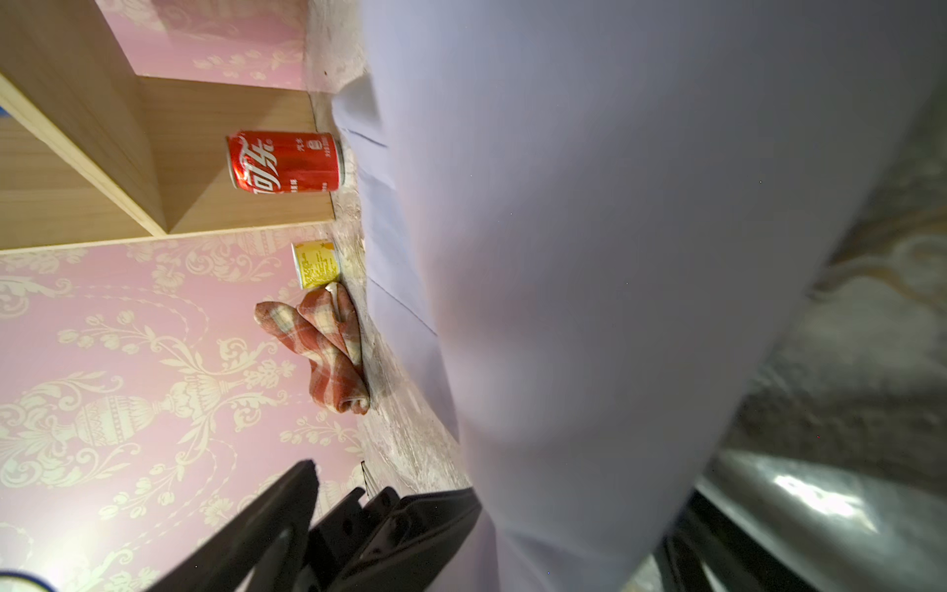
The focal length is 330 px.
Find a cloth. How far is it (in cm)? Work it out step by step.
Pixel: (317, 331)
Opposite edges: (301, 302), (331, 409)
Apparent size = √((331 − 301)² + (409 − 302)²) = 111 px
True size ≈ 17.4 cm
Depth = focal length × true size ÷ apparent size = 330 × 17.4 ÷ 111 = 51.7 cm
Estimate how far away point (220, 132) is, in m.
0.460
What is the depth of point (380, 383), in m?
0.452
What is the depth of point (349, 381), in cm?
52.7
